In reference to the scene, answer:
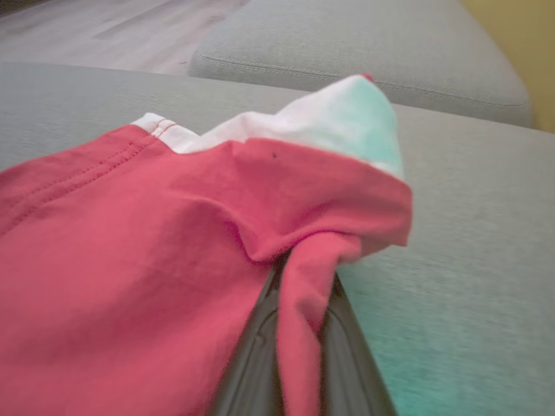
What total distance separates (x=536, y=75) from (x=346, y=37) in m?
0.324

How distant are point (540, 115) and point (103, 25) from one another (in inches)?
78.48

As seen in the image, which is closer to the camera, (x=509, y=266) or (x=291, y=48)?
(x=509, y=266)

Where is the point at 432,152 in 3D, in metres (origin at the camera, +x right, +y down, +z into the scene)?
(0.117, -0.042, 0.210)

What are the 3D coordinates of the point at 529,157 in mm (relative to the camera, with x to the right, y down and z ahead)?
(208, -43, 219)

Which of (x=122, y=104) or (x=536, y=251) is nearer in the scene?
(x=536, y=251)

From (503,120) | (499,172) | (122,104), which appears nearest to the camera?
(499,172)

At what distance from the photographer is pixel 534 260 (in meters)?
0.141

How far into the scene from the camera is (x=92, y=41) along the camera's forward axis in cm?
145.2

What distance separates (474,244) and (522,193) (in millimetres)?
75

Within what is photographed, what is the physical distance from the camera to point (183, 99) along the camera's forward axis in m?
0.254

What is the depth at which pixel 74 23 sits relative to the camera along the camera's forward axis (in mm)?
1652

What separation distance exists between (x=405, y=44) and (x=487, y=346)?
483 mm

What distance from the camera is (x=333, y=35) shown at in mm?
463

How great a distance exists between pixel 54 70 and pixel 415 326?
394 millimetres

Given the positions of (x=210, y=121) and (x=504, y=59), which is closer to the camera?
(x=210, y=121)

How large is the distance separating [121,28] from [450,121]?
186.5cm

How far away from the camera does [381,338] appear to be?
11.1cm

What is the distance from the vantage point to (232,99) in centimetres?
26.3

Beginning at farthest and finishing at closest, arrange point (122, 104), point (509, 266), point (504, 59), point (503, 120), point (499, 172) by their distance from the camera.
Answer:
point (504, 59), point (503, 120), point (122, 104), point (499, 172), point (509, 266)

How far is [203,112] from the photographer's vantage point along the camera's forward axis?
0.780ft

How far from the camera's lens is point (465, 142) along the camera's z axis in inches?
8.99

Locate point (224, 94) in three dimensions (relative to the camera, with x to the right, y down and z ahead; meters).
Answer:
(-0.047, -0.102, 0.269)
